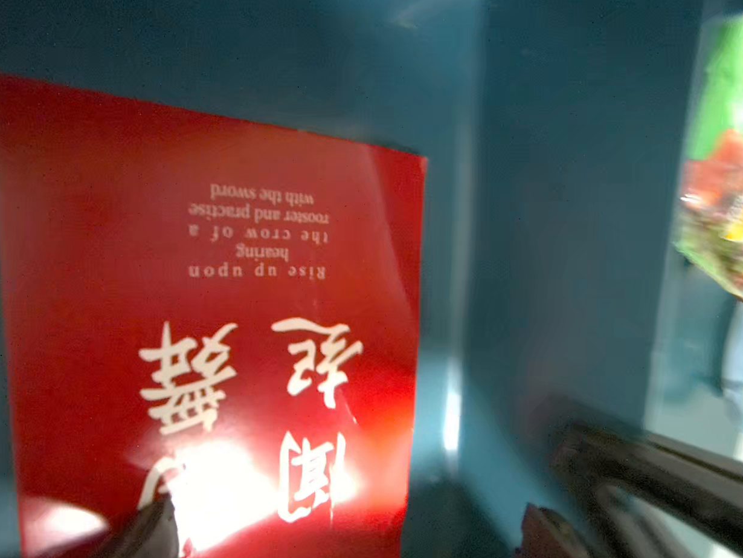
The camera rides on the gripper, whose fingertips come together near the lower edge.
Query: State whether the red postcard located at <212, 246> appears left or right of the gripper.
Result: Left!
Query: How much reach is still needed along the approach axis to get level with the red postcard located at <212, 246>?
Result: 2.7 cm along the approach axis.
